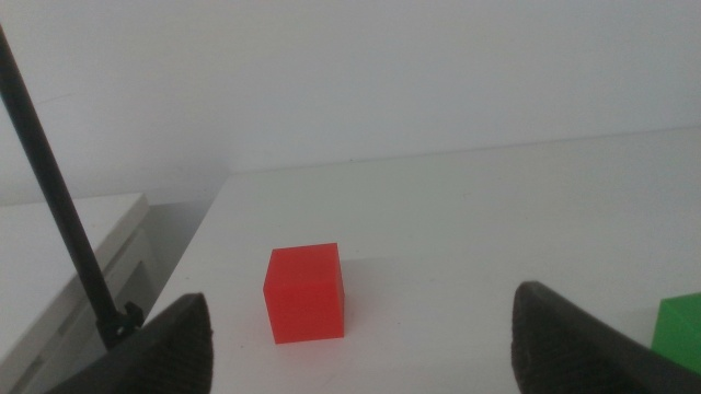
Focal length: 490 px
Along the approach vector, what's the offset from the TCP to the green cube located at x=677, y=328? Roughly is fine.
about 0.13 meters
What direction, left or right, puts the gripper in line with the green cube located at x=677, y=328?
right
